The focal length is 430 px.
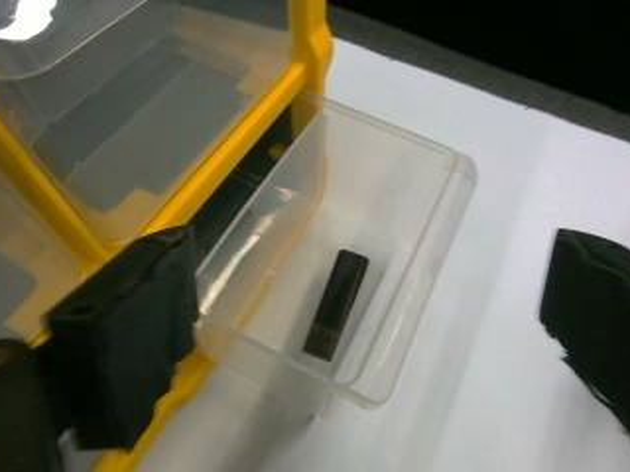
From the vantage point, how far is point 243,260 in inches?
7.75

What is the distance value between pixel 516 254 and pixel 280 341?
6.49 inches

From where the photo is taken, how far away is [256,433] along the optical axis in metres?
0.222

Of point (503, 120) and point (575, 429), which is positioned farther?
point (503, 120)

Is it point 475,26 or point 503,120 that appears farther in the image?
point 475,26

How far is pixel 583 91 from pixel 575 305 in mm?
1220

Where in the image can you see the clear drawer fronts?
(22, 16)

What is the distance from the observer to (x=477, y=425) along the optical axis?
224 mm

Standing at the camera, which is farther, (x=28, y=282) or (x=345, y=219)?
(x=345, y=219)

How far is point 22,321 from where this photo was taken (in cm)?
12.3

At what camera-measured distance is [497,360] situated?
243mm

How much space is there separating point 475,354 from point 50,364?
0.229 meters

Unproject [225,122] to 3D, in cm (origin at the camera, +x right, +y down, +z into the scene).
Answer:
(-3.4, -4.3, 16.6)

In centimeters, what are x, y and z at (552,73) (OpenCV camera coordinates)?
(60.8, -41.6, 106.6)

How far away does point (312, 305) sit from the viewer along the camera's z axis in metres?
0.259

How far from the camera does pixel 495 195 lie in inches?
12.03

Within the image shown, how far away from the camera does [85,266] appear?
0.431 feet

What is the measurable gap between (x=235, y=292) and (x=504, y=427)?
16.0 cm
